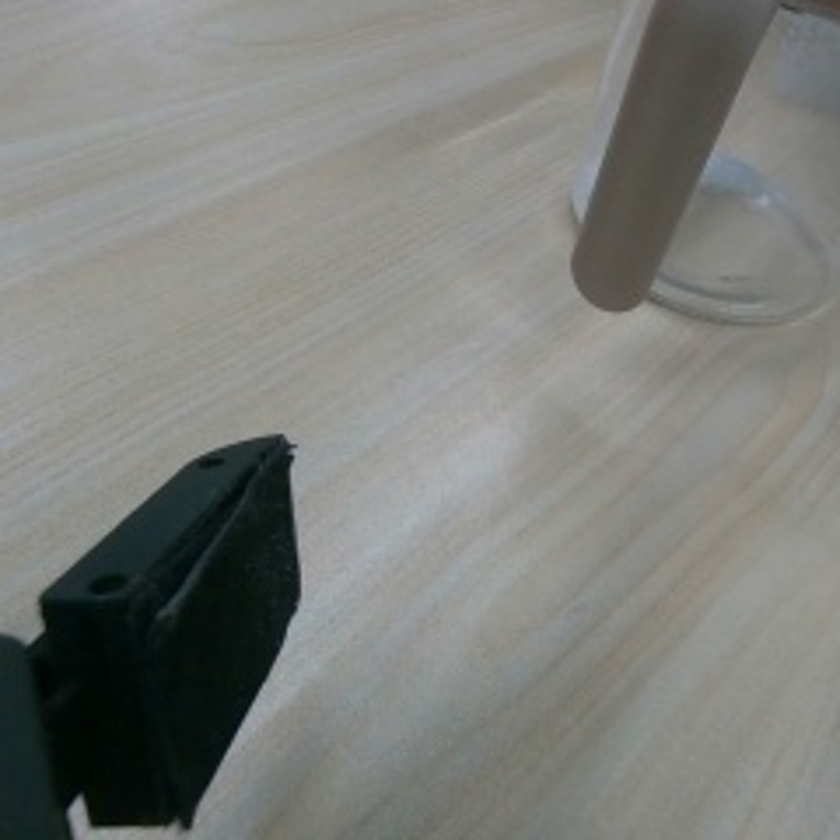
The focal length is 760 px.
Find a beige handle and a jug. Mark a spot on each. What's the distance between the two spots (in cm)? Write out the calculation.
Beige handle: pixel (656, 155), depth ~ 13.0 cm
Jug: pixel (778, 106), depth ~ 14.7 cm
Gap in the image plane ~ 3.1 cm
Depth gap = 14.7 - 13.0 = 1.7 cm
Total distance = sqrt(gap in the image plane**2 + depth gap**2) = sqrt(3.1**2 + 1.7**2) = 3.5 cm
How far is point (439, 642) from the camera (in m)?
0.129
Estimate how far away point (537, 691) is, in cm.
12.7
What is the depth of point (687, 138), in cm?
12.7
